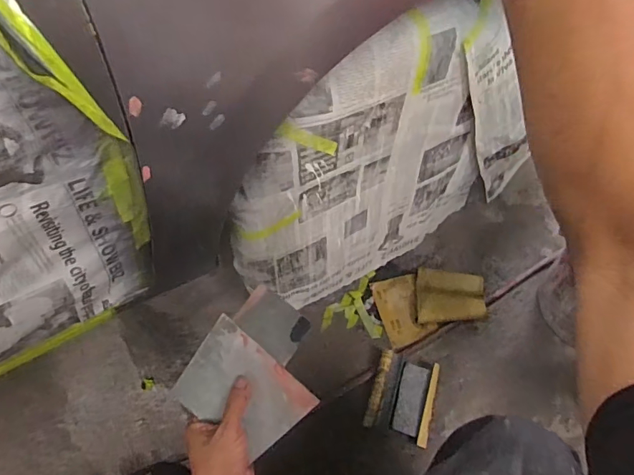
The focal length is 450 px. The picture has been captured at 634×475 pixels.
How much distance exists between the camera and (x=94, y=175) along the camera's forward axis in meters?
0.412

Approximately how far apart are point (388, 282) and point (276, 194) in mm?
449

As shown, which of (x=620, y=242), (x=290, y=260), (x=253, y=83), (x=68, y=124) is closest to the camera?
(x=620, y=242)

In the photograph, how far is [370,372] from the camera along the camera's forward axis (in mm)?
855

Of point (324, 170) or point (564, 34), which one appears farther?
point (324, 170)

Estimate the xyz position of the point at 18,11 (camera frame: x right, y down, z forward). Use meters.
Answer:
(-0.195, -0.147, 0.294)

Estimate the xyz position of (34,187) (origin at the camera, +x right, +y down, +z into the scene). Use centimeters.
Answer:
(-24.0, -4.3, 38.3)

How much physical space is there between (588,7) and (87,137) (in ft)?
1.192

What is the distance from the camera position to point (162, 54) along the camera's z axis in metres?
0.389

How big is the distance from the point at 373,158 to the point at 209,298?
477 millimetres

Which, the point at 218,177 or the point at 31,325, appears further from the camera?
the point at 218,177

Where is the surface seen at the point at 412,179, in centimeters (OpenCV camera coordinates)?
(16.9, -10.4, 80.0)

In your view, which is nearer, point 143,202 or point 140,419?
point 143,202

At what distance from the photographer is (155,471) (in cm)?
47.3

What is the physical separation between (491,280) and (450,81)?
508 mm

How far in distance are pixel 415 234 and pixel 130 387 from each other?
25.12 inches

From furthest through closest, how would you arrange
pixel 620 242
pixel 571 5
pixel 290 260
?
pixel 290 260
pixel 620 242
pixel 571 5

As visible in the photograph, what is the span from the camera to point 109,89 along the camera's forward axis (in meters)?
0.368

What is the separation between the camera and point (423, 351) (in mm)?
902

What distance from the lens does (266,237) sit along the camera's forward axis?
675mm

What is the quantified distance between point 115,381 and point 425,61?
759 mm

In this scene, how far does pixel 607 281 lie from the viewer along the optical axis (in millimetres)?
265

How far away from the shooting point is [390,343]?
0.902m
